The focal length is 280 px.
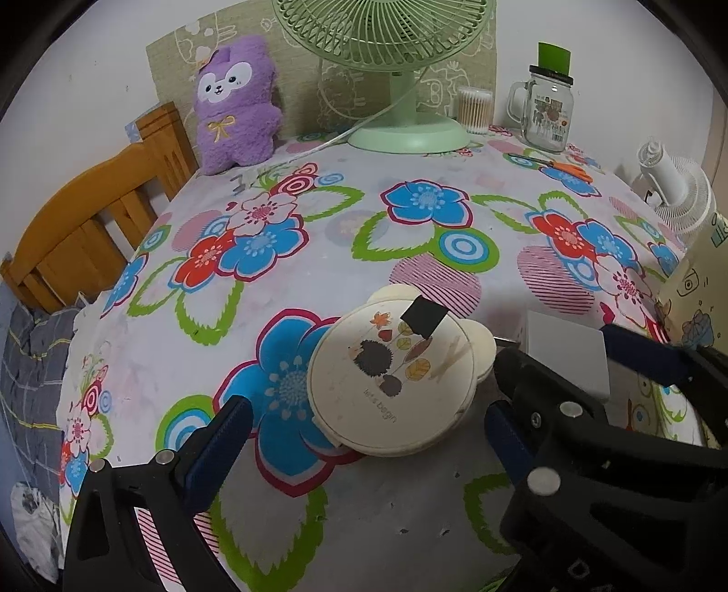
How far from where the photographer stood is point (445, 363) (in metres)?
0.11

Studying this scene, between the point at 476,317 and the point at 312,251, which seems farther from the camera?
the point at 312,251

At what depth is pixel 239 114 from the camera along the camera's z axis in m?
0.27

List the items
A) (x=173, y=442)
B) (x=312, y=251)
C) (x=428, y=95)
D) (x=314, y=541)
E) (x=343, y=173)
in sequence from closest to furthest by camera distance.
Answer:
(x=314, y=541) → (x=173, y=442) → (x=312, y=251) → (x=343, y=173) → (x=428, y=95)

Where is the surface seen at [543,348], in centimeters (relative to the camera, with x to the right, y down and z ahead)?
(7.4, 1.2, 10.0)

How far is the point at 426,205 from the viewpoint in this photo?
20.9cm

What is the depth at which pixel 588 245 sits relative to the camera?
0.17 meters

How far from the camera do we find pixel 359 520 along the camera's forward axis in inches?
3.49

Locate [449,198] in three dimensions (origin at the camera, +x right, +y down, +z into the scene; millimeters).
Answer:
(70, -102, 216)

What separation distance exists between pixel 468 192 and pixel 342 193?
0.11 meters

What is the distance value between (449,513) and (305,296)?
13.4 cm

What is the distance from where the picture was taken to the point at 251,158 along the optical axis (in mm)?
314

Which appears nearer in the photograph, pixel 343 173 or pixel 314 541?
pixel 314 541

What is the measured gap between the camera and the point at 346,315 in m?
0.14

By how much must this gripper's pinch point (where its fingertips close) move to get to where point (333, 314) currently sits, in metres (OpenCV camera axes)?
(-0.018, -0.037, 0.020)

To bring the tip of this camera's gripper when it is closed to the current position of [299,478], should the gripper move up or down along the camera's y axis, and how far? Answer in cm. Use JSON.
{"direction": "down", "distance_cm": 3.2}

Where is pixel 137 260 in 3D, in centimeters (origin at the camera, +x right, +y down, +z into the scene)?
(-24.2, -6.1, 21.7)

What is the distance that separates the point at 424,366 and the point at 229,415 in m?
0.08

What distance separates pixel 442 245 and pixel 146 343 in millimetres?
216

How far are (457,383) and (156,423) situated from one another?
15.6 centimetres

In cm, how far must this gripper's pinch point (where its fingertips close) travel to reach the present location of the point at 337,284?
6.6

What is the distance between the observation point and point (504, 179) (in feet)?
0.78

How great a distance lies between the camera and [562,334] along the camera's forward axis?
0.10 m

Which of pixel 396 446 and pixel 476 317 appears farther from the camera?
pixel 476 317

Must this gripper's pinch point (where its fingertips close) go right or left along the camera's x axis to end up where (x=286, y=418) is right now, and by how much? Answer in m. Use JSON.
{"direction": "left", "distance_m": 0.036}

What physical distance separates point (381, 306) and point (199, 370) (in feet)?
0.35

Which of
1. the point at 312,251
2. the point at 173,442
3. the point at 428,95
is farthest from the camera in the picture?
the point at 428,95
